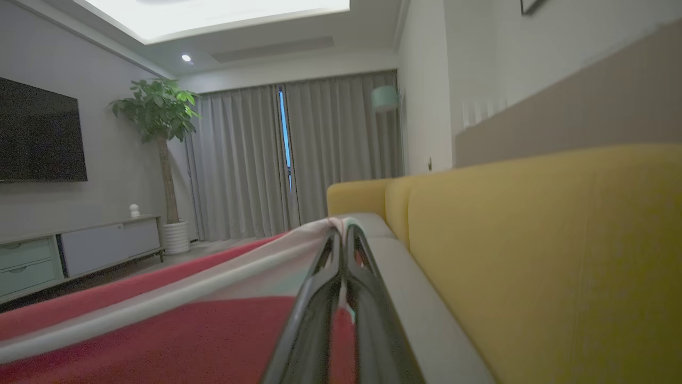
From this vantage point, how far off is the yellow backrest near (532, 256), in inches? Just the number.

14.3

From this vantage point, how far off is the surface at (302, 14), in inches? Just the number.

97.1

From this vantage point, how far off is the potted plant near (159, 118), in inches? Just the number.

107.9

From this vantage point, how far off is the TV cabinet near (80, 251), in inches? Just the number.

72.5

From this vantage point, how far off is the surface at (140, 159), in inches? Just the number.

112.7

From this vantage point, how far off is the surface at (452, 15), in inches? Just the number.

57.6

